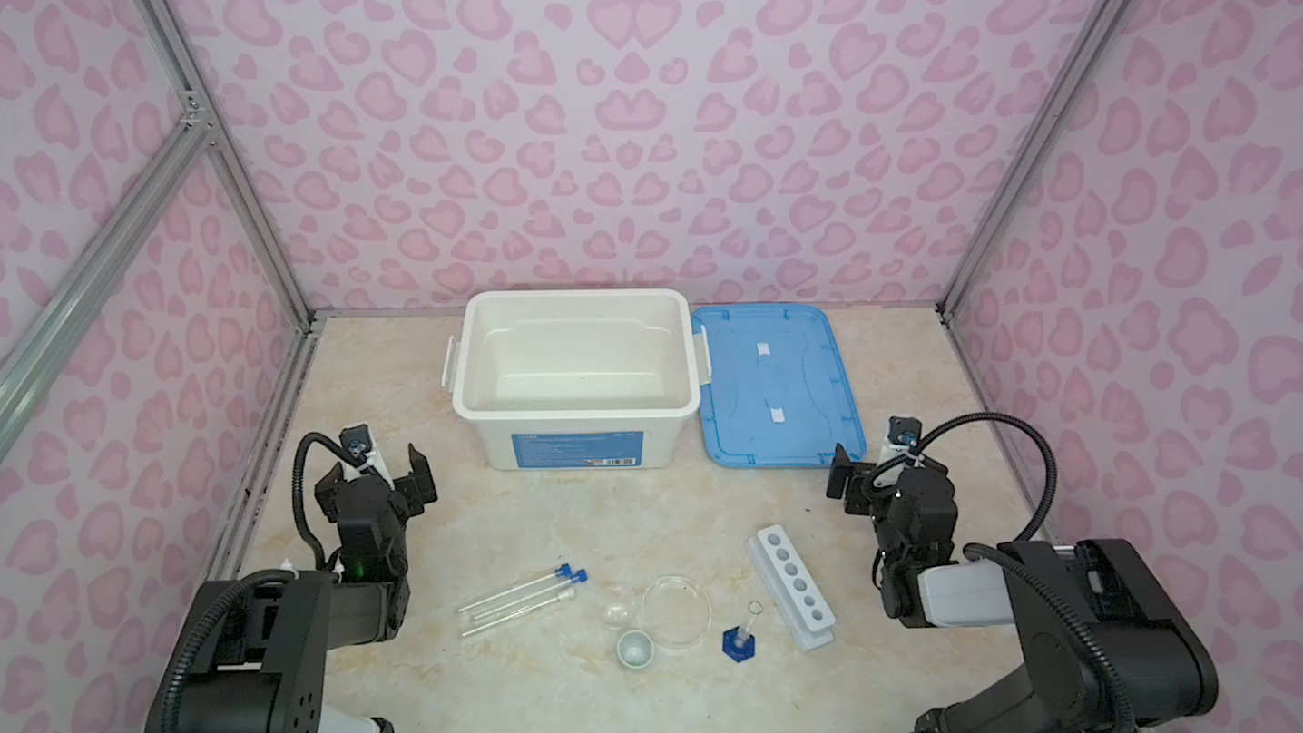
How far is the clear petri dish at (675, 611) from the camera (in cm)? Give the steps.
Actual size ≈ 9.3 cm
Edge pixels: (675, 573), (675, 649)
Size in the image = 649 − 573 = 76 px
Focal length ≈ 680 px
Depth = focal length × actual size / size in the image = 680 × 9.3 / 76 = 83.2 cm
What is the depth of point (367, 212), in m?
1.103
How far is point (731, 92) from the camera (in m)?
0.964
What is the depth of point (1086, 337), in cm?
95.5
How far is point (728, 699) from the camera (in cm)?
82.1
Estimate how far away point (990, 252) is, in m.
1.141
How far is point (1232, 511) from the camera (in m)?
0.730
